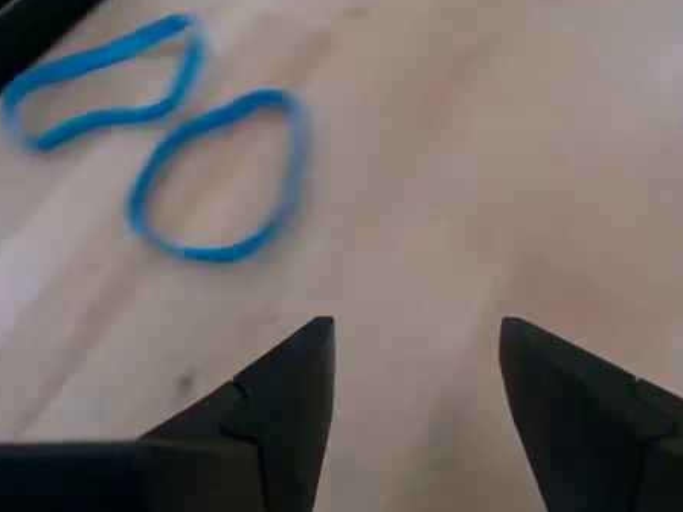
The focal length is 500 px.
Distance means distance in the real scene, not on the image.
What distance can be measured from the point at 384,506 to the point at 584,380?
7.5 cm

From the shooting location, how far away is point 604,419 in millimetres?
65

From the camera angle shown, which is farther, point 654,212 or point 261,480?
point 654,212

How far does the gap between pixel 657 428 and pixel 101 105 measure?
0.623ft

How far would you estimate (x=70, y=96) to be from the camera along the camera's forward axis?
0.18 meters

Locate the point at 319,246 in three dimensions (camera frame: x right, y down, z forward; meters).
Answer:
(-0.007, -0.003, 0.155)

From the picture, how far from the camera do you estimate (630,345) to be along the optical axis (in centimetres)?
13.7

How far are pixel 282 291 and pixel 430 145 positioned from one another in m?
0.07

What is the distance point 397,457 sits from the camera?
0.13m

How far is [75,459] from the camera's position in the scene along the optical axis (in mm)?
36

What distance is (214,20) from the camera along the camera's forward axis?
0.19m

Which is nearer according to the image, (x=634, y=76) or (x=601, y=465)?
(x=601, y=465)

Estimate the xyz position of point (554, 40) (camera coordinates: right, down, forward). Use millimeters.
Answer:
(81, -82, 182)

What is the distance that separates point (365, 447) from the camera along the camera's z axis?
5.20 inches

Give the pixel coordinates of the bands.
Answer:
(176, 139)

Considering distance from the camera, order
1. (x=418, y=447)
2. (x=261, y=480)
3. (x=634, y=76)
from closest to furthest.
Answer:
(x=261, y=480), (x=418, y=447), (x=634, y=76)

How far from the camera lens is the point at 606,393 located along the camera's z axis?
6.7 cm
